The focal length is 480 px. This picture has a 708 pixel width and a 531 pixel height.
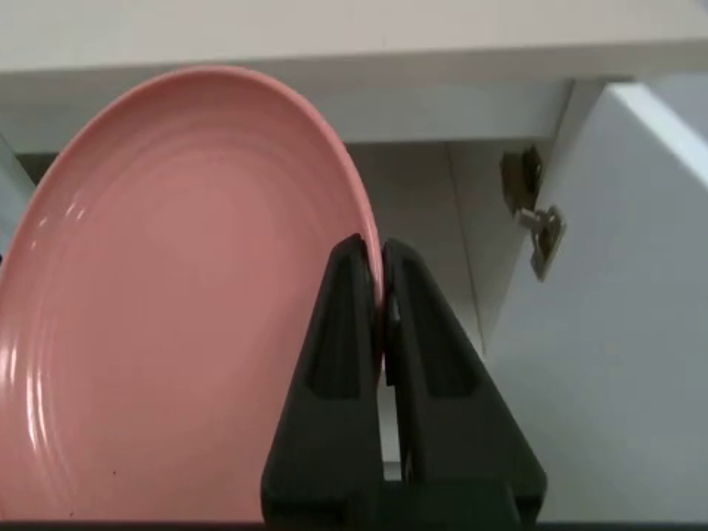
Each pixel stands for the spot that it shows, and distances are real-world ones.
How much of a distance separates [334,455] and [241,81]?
0.370 feet

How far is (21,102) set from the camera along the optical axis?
0.262 m

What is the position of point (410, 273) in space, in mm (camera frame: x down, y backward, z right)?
(2, -102, 12)

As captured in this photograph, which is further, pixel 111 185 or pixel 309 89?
pixel 309 89

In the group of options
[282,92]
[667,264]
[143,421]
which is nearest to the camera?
[282,92]

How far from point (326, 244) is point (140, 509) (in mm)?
105

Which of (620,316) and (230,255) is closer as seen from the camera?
(230,255)

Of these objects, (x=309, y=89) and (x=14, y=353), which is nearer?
(x=14, y=353)

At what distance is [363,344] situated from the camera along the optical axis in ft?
0.278

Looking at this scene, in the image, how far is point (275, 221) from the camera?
14.5 cm

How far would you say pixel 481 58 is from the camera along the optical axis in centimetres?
23.1

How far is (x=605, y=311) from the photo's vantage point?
275mm

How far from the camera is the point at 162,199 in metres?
0.168

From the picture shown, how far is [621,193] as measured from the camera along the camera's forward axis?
249 millimetres

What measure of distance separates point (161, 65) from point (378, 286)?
0.199m

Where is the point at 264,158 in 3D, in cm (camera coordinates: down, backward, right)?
(-3.3, -14.7, -2.8)

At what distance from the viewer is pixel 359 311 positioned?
0.090 meters

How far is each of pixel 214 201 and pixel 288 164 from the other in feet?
0.108

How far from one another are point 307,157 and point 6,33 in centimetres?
26.2

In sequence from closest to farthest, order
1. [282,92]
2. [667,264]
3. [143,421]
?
[282,92] → [143,421] → [667,264]

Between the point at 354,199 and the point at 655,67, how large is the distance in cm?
20.0

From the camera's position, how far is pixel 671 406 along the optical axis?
226mm

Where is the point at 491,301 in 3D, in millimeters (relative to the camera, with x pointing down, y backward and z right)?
(37, -497, 141)
